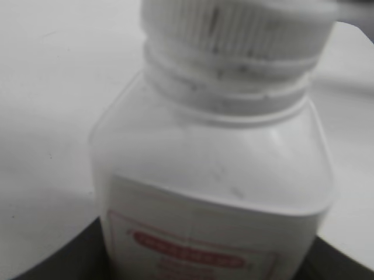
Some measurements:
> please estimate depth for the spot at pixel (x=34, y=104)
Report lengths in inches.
Approximately 8.8 in
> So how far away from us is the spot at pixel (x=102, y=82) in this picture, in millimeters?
Approximately 268 mm
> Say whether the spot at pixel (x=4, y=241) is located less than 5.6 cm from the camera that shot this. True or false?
False
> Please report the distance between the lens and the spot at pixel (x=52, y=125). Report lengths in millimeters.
Approximately 207 mm
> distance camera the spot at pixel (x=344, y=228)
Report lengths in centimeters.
Approximately 16.2 cm
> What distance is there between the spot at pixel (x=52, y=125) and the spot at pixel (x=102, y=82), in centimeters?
Approximately 7.6 cm
